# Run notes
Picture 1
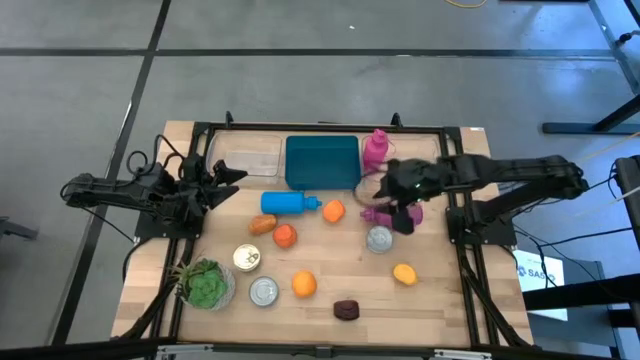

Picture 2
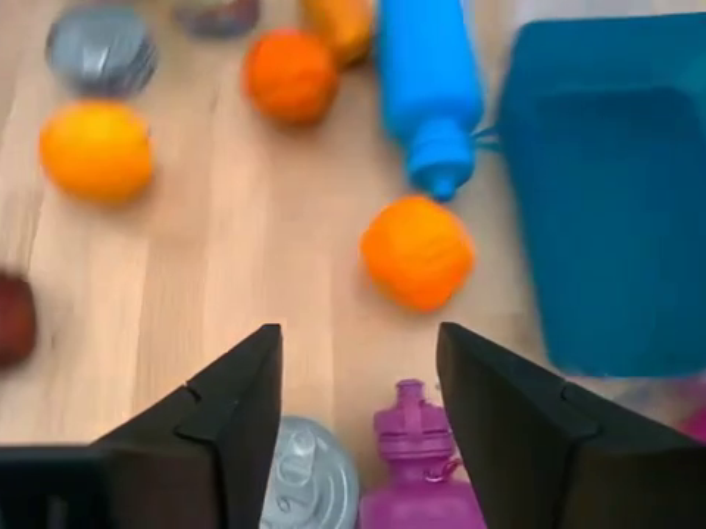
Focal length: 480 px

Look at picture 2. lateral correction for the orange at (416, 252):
right: 0.048 metres
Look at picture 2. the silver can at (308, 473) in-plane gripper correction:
left: 0.018 metres, then down: 0.165 metres
